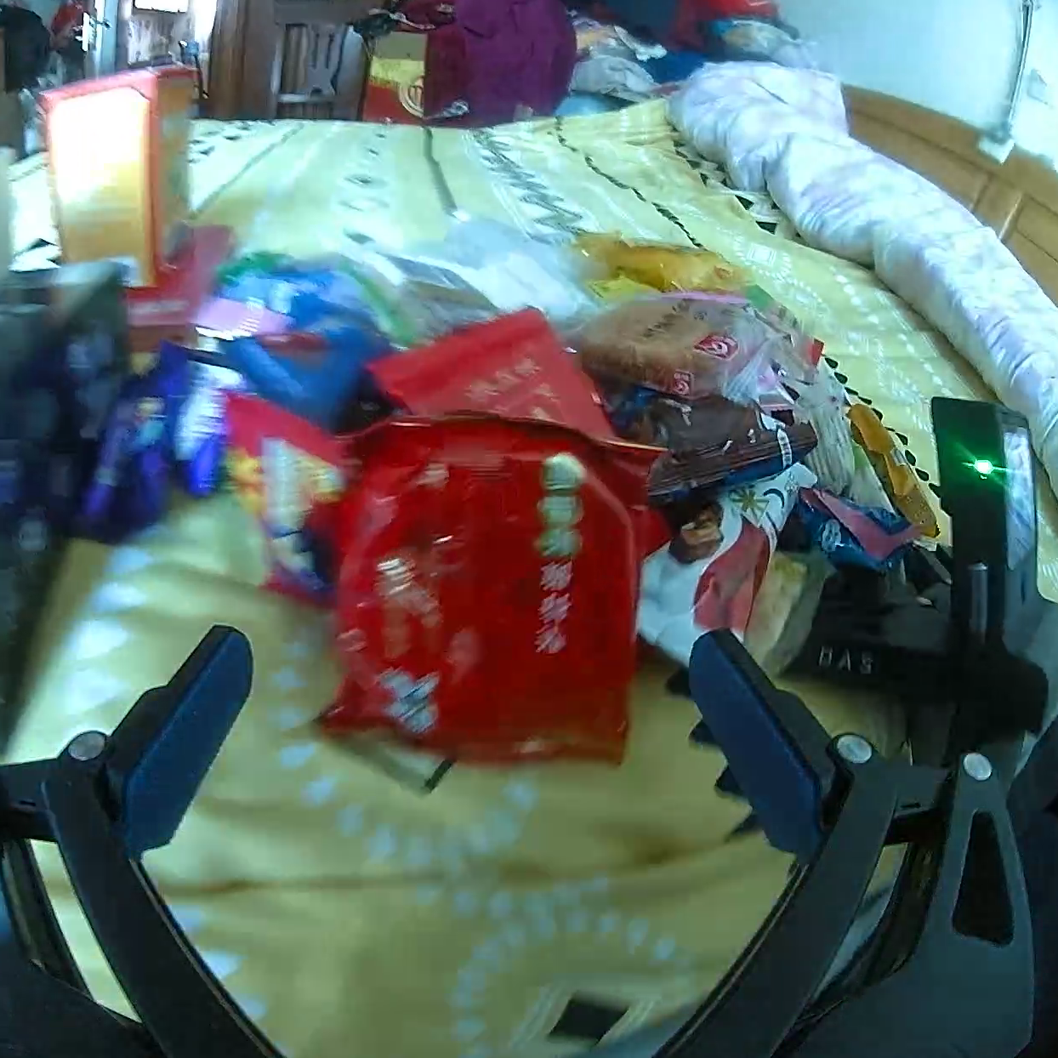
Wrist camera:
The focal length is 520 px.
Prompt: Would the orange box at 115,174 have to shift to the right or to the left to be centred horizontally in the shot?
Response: Right

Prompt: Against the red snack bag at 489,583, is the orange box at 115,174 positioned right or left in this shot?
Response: Left

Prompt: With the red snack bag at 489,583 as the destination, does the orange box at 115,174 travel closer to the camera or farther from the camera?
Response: Closer

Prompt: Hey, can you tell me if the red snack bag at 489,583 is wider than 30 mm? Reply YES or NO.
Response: YES

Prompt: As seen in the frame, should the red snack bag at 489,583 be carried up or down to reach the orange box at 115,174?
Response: Up

